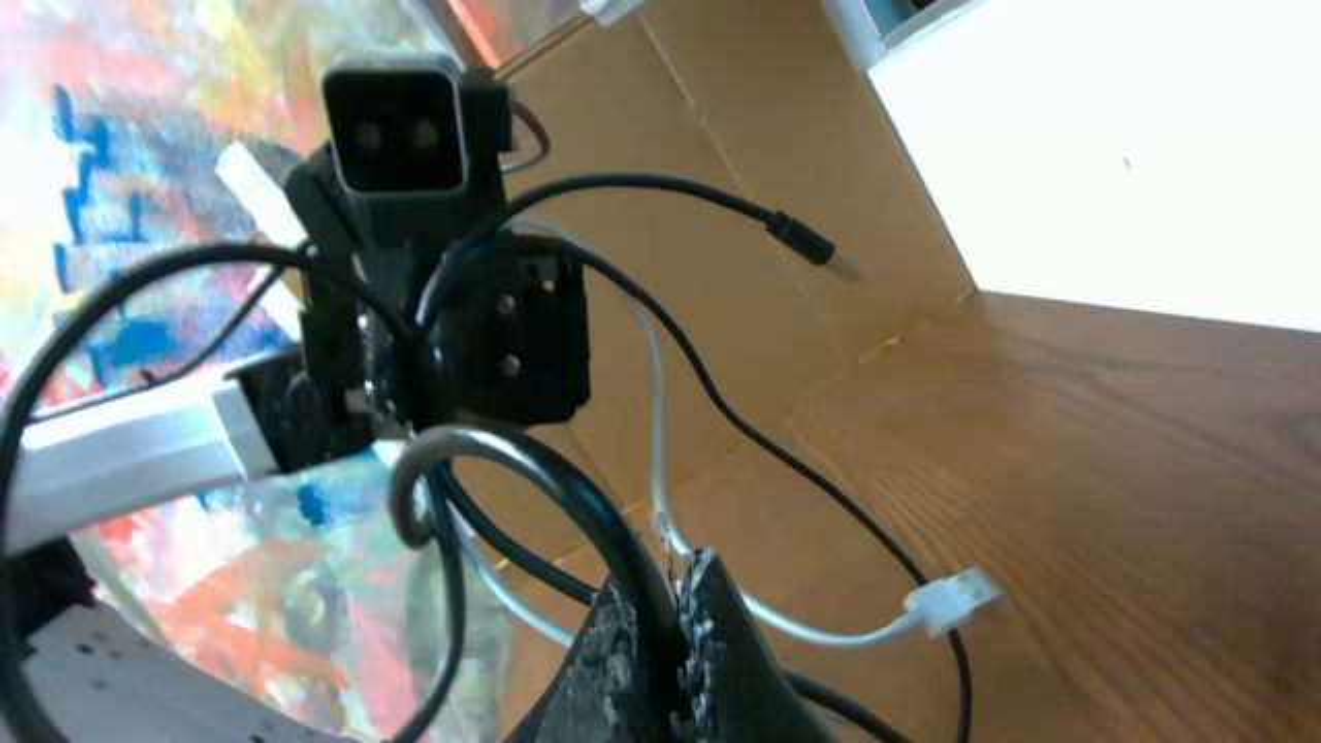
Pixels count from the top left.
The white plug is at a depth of 495 mm.
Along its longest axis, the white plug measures 58 mm.
